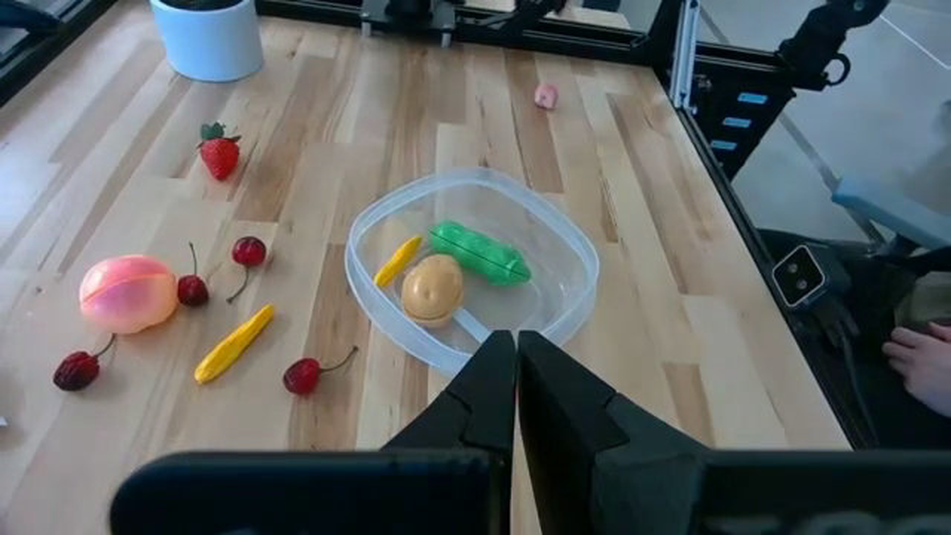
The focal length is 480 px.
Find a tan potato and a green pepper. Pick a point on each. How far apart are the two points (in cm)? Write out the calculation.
Tan potato: pixel (433, 290), depth: about 34.9 cm
Green pepper: pixel (479, 253), depth: about 38.8 cm
Difference across the image: about 4.4 cm
Depth difference = 38.8 - 34.9 = 3.9 cm
Distance = sqrt(difference across the image^2 + depth difference^2) = sqrt(4.4^2 + 3.9^2) = 5.9 cm
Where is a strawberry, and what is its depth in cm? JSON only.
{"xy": [220, 153], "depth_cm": 42.2}
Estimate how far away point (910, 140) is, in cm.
240.6
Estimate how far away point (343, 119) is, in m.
0.518
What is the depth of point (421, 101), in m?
0.563
